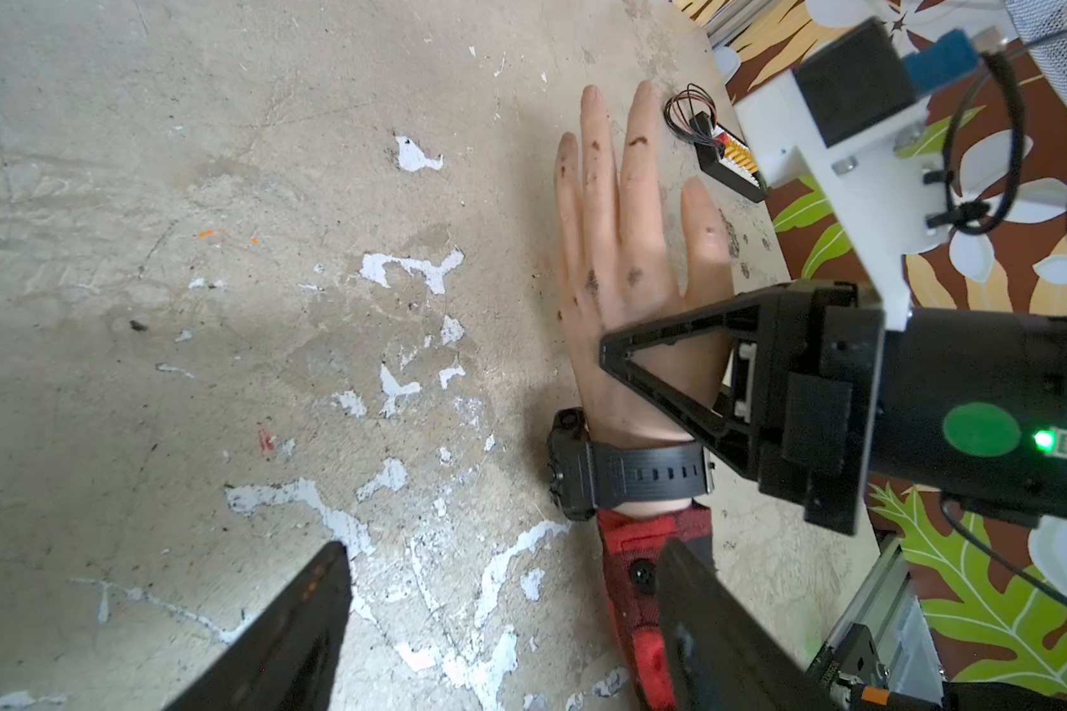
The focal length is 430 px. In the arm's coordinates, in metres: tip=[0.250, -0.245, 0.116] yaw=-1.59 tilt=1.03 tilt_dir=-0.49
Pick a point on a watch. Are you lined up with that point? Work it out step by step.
Watch: pixel (630, 473)
Where the gripper would land if lowered straight down: (351, 544)
Error right in the picture ≈ 0.105 m
Error up in the picture ≈ 0.026 m
Picture right, in the arm's axes = (cos(yaw), sin(yaw)) = (cos(-1.59), sin(-1.59)) = (-0.019, -1.000)
Picture up, in the arm's axes = (-sin(yaw), cos(yaw)) = (1.000, -0.019)
Move = error right · picture right + error up · picture up = 0.105 · (-0.019, -1.000) + 0.026 · (1.000, -0.019) = (0.024, -0.105) m
Target = tip + move = (0.250, -0.245) + (0.024, -0.105) = (0.274, -0.350) m
Length of the move = √(0.024² + (-0.105)²) = 0.108 m
Lined up (within 0.02 m)? 0.108 ≥ 0.02, so no
